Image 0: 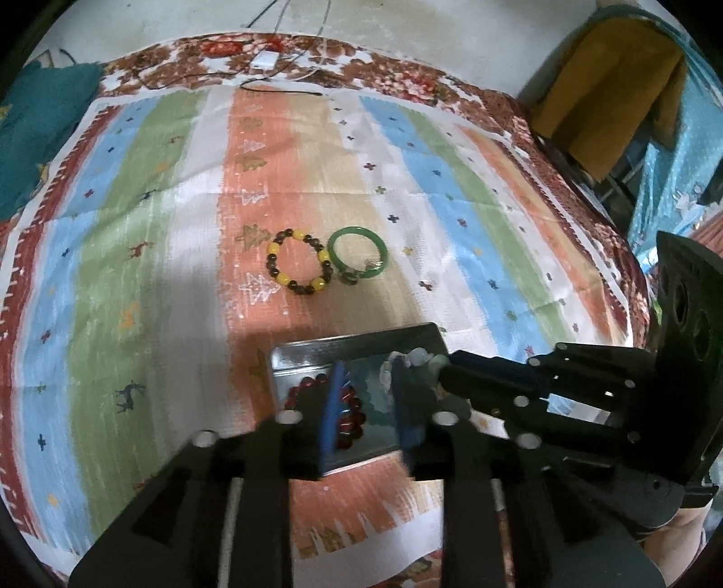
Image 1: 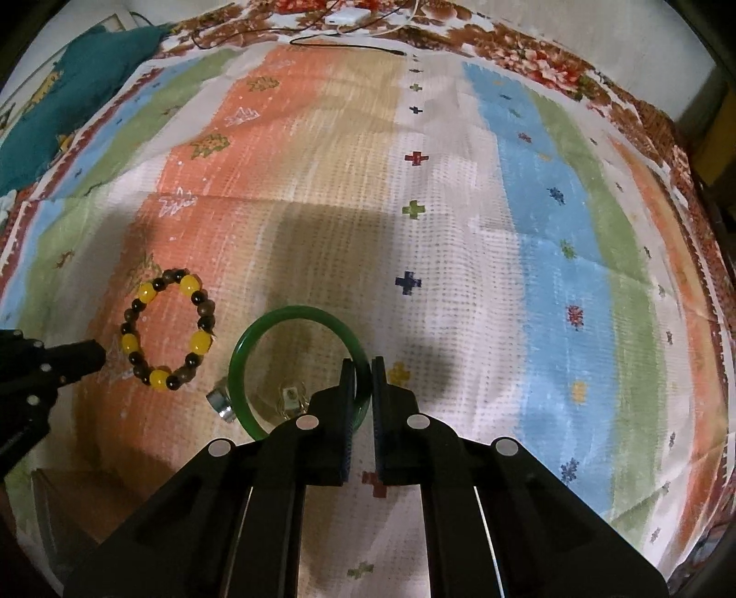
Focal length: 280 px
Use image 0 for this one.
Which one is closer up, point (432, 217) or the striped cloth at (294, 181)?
the striped cloth at (294, 181)
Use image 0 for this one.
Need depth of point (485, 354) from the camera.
31.7 centimeters
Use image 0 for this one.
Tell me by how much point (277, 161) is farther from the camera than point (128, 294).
16.0 centimeters
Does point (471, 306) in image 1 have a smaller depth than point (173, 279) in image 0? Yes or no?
yes
